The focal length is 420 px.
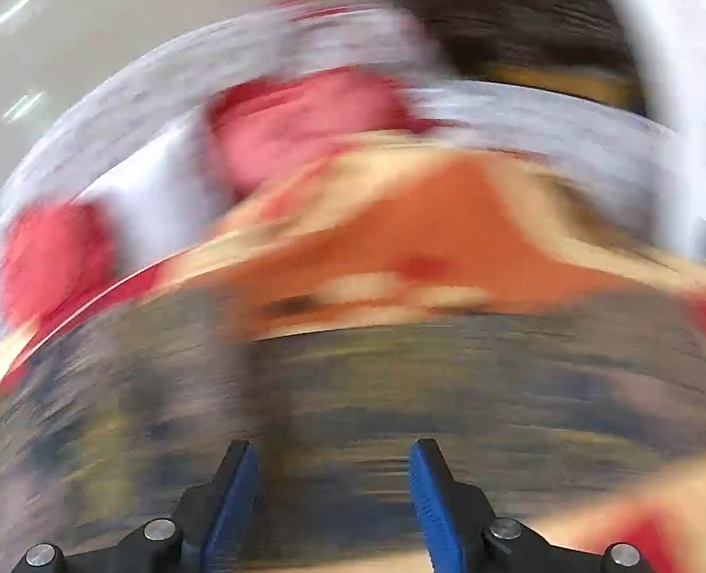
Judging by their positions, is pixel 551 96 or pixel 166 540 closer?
pixel 166 540

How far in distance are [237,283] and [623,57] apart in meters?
0.788

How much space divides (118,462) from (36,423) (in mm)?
119

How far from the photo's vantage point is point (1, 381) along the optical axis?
0.390 m

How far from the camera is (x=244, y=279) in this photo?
0.345 m

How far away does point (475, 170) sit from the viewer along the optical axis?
37.1cm

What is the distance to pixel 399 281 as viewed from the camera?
1.090ft

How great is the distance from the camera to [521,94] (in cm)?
70.6

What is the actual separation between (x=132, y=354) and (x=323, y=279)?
0.166m

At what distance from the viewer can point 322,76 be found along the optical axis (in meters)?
0.807

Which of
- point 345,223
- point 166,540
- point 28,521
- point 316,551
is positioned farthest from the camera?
point 345,223

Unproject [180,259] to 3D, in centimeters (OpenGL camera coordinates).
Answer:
(-19.1, 3.4, -43.9)

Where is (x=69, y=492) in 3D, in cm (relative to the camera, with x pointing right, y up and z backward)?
(-20.1, -13.9, -21.7)

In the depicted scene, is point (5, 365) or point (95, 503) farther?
point (5, 365)

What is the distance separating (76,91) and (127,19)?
0.255 meters

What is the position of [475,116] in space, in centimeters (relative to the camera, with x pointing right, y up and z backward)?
(21.0, 29.8, -65.9)

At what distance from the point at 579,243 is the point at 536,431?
0.225m

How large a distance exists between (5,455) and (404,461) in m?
0.357

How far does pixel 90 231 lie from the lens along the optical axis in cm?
68.0

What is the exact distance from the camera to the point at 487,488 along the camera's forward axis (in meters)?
0.176

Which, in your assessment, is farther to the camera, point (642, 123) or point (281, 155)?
point (281, 155)

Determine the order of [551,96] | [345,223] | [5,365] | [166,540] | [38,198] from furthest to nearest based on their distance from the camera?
1. [38,198]
2. [551,96]
3. [5,365]
4. [345,223]
5. [166,540]

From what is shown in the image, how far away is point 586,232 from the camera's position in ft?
1.167
